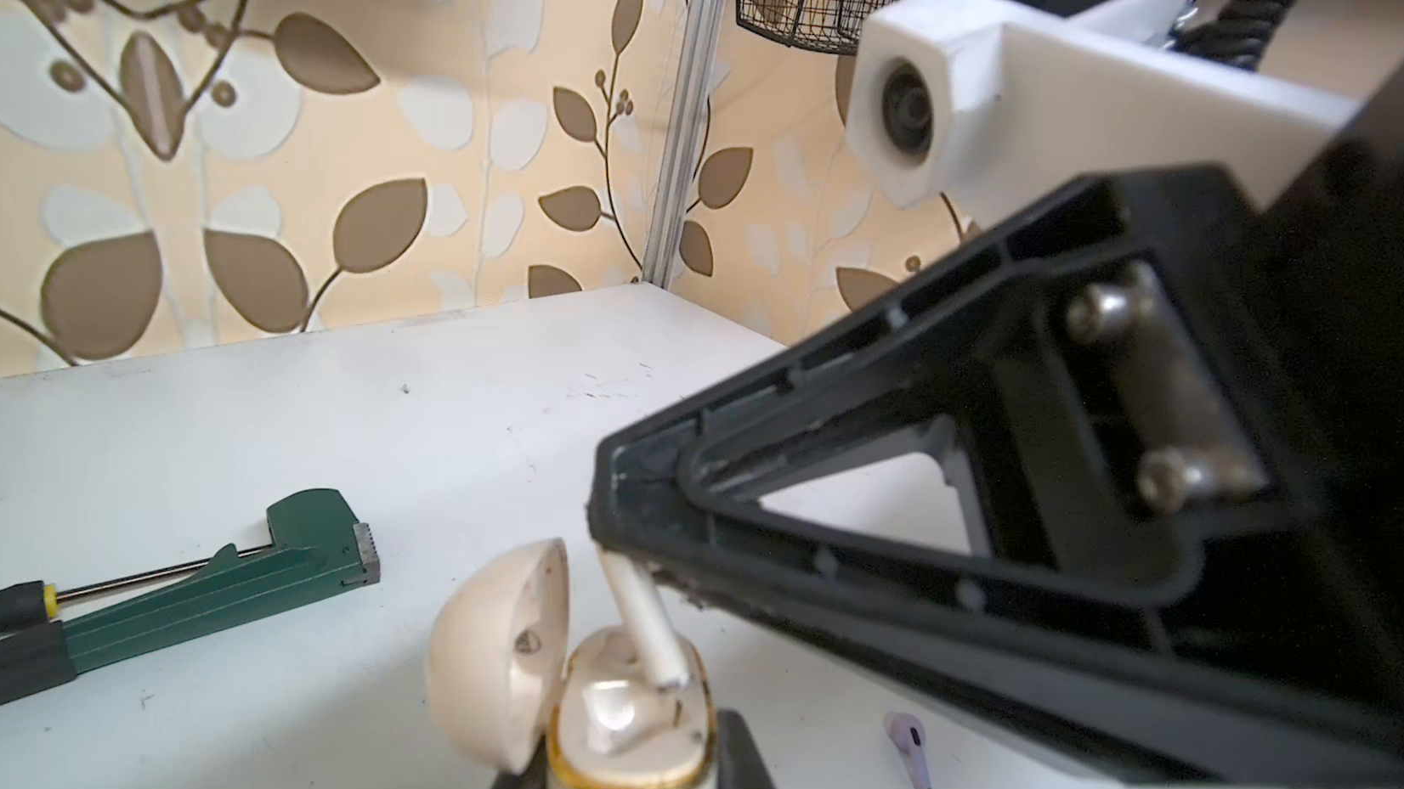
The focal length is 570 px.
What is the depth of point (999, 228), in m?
0.086
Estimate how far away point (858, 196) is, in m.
0.683
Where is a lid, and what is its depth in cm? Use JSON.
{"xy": [495, 656], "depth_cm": 7.3}
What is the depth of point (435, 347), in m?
0.536
